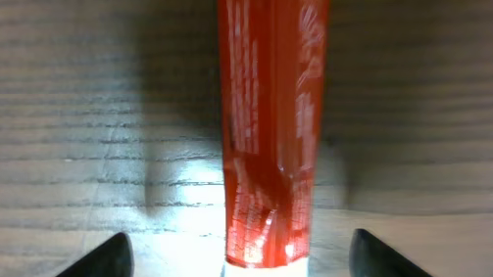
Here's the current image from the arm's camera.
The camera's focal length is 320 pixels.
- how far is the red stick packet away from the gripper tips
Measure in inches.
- 2.8 inches
